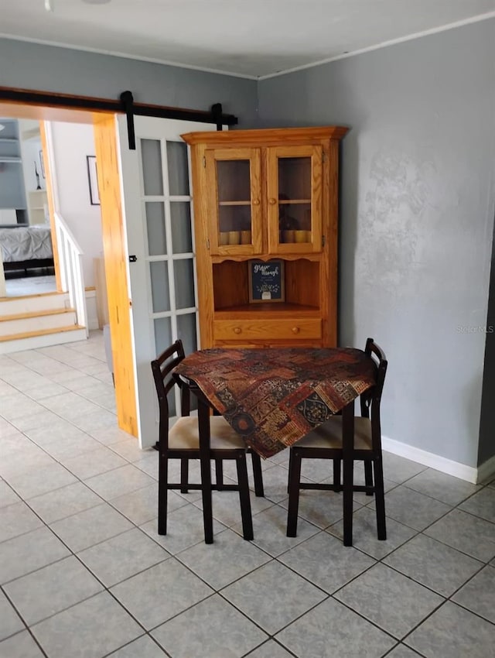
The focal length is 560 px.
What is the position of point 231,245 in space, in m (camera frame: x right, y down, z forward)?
(-0.10, -0.51, 3.37)

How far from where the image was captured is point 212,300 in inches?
137

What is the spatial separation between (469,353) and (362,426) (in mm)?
762

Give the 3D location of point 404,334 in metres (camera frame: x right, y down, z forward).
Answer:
(0.91, 0.03, 3.21)

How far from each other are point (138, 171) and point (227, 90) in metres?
0.90

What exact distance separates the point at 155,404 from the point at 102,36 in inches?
82.3

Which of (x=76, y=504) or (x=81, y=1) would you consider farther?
(x=76, y=504)

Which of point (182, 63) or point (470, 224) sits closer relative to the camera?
point (470, 224)

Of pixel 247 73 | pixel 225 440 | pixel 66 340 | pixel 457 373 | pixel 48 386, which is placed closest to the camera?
pixel 225 440

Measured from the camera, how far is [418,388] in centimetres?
319

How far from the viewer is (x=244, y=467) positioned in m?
2.43

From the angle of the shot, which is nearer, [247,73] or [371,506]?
[371,506]

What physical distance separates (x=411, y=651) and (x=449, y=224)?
1.98 metres

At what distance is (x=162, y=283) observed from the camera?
11.5ft

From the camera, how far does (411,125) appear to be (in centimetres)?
299

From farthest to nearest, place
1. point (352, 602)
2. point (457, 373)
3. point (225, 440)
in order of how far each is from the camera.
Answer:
point (457, 373) > point (225, 440) > point (352, 602)

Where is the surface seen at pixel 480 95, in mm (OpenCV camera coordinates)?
(1126, -1126, 2680)

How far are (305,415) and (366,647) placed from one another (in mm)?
857

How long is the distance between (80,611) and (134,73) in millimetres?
2759

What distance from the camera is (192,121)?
3453 millimetres

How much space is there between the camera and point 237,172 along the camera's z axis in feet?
10.9

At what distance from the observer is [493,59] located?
2607 millimetres

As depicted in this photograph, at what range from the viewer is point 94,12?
8.05 ft
